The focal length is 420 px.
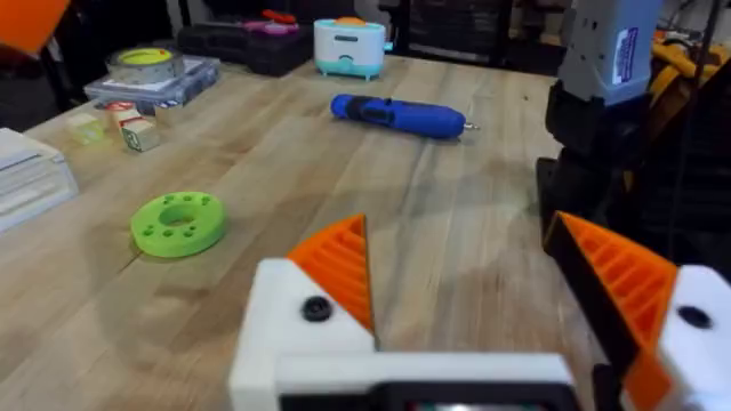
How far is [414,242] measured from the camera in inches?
16.98

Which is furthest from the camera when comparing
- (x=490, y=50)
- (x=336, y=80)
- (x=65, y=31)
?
(x=65, y=31)

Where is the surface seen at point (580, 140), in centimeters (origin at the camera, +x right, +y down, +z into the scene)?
(21.0, -6.6, 40.0)

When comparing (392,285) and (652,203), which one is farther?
(652,203)

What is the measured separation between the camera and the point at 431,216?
1.536ft

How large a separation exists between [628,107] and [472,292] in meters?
0.223

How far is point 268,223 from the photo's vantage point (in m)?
0.445

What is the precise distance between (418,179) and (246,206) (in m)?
0.214

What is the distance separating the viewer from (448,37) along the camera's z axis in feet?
5.787

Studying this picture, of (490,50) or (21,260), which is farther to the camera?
(490,50)

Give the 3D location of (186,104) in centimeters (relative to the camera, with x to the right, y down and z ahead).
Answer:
(-28.5, -17.1, 67.6)

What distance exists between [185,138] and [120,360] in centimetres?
35.4

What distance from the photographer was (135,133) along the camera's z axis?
1.750ft

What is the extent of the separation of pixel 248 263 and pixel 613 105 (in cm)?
36.8

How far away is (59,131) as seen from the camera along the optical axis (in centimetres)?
58.6

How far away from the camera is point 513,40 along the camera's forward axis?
1836 millimetres

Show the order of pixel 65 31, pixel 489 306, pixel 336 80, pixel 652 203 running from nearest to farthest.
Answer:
pixel 489 306
pixel 336 80
pixel 652 203
pixel 65 31

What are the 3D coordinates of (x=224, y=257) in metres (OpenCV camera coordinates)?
(-0.133, 0.046, 0.401)

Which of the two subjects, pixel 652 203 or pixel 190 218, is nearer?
pixel 190 218

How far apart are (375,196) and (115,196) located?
0.295 m

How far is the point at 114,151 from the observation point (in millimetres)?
550

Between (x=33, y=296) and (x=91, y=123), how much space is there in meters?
0.286

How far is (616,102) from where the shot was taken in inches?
14.90
